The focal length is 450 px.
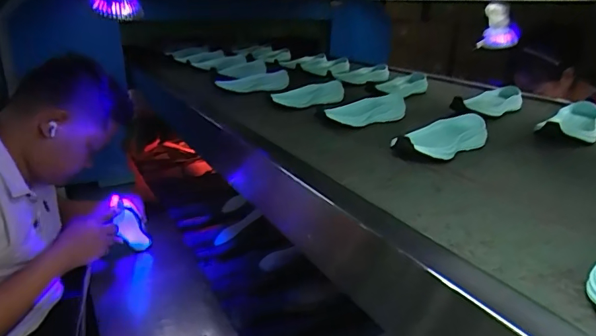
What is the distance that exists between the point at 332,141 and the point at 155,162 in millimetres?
1314

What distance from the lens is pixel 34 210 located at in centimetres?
92.5

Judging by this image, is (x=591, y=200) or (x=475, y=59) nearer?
(x=591, y=200)

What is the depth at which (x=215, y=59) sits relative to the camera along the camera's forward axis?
59.02 inches

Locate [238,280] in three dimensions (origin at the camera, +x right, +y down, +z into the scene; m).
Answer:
(-0.151, 0.286, 1.140)

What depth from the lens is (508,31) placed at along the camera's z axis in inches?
51.95

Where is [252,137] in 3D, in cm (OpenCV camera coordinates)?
(-7.2, -4.8, 71.3)

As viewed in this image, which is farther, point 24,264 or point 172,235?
point 172,235

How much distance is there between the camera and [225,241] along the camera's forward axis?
1.248 m

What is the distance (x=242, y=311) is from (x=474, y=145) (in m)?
0.632

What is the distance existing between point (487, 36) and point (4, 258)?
1.342m

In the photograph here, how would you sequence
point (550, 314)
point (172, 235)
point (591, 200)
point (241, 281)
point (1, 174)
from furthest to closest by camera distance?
point (172, 235), point (241, 281), point (1, 174), point (591, 200), point (550, 314)

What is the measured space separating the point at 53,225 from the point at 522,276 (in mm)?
1046

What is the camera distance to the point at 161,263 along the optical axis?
1.112m

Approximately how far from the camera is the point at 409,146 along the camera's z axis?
61.4 centimetres

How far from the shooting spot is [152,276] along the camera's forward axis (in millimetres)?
1004

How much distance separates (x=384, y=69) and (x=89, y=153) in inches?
31.14

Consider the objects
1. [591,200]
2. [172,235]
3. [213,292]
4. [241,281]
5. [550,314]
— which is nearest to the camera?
[550,314]

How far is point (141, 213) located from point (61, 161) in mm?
233

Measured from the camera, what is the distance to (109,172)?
1.441m

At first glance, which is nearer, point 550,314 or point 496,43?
point 550,314

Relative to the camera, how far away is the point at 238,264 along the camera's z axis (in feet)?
3.873

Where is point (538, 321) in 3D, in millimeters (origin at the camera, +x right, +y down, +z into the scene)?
(170, 108, 316)
